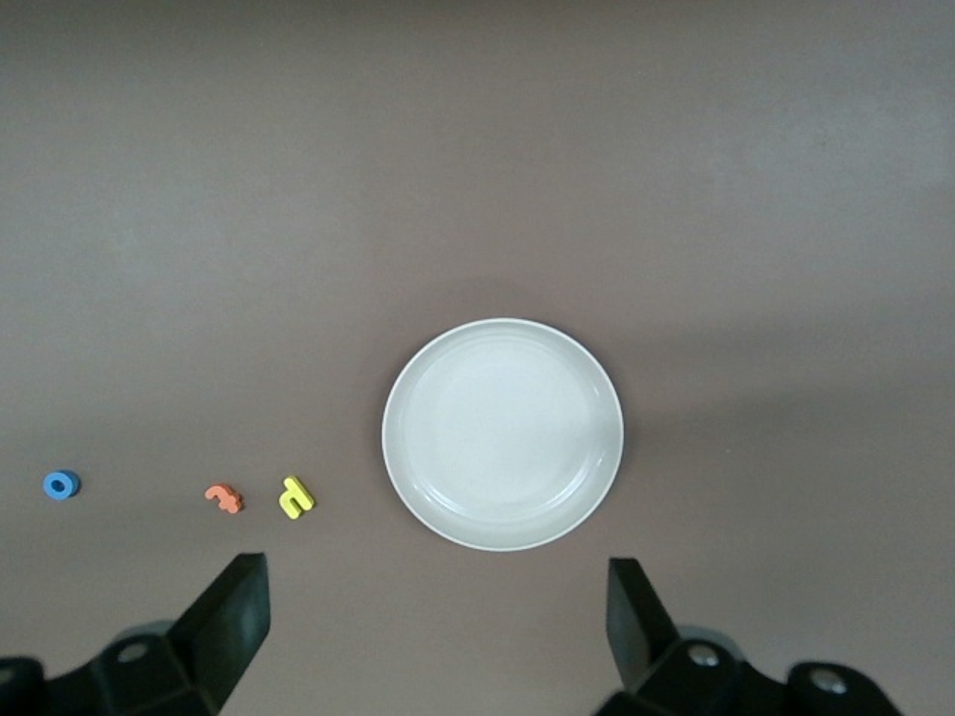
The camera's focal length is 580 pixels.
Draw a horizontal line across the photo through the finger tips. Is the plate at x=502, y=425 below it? No.
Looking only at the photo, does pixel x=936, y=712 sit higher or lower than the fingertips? Pixel x=936, y=712 is lower in the photo.
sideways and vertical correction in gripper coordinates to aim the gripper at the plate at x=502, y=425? The gripper should go 3.2 centimeters right and 3.4 centimeters down.
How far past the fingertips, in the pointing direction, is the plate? 32.6 centimeters or so.
